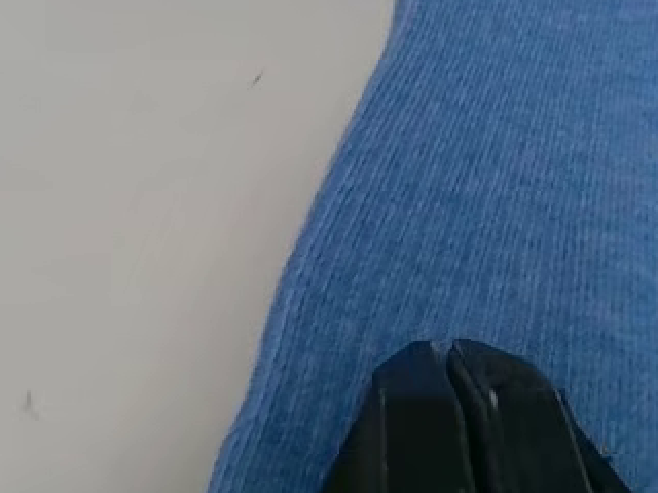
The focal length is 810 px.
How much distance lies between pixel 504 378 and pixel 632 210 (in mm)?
44

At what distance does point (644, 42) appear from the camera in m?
0.135

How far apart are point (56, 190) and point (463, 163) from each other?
0.067m

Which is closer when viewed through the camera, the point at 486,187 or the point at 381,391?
the point at 381,391

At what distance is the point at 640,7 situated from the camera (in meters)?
0.141

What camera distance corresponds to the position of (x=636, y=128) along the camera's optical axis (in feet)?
0.399

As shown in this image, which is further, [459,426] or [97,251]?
[97,251]

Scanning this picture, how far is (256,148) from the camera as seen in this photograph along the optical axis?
0.135 m

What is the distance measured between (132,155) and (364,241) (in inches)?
1.99

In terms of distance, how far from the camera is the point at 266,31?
156 millimetres

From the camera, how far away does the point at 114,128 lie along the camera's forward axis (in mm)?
143

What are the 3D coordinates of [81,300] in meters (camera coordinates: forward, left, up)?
(0.121, 0.036, -0.008)

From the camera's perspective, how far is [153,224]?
12.8 centimetres

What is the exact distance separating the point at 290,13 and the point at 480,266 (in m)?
0.076

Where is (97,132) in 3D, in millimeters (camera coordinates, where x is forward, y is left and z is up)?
(143, 40, 20)

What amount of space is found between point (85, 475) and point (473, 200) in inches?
2.48

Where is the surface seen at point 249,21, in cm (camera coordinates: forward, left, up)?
(15.8, 1.5, 4.3)

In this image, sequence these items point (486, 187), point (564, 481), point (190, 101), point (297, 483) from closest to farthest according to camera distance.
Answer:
1. point (564, 481)
2. point (297, 483)
3. point (486, 187)
4. point (190, 101)

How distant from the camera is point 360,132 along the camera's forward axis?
122mm

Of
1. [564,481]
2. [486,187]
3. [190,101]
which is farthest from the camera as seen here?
[190,101]

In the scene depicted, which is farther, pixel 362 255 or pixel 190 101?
pixel 190 101

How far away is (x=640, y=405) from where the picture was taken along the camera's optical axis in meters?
0.092

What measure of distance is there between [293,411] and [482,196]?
0.041 metres
